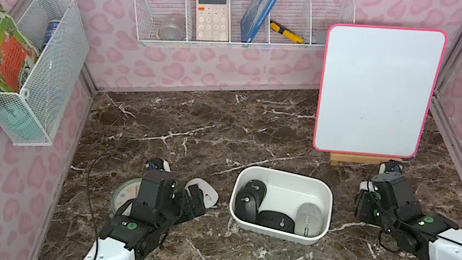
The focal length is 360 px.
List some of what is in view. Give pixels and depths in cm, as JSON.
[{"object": "green snack bag", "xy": [5, 51], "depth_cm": 75.1}, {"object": "yellow utility knife", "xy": [290, 35], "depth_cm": 99.8}, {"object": "pink white calculator", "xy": [212, 13], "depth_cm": 96.6}, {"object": "white board pink frame", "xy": [376, 91], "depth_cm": 92.7}, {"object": "blue book", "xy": [254, 19], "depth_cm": 92.7}, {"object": "clear tape roll", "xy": [168, 32], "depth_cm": 99.2}]
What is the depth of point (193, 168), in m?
1.036
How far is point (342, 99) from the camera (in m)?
0.949
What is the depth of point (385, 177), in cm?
70.4
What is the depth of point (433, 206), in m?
0.954
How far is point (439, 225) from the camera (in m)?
0.610
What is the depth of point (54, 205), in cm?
101.6
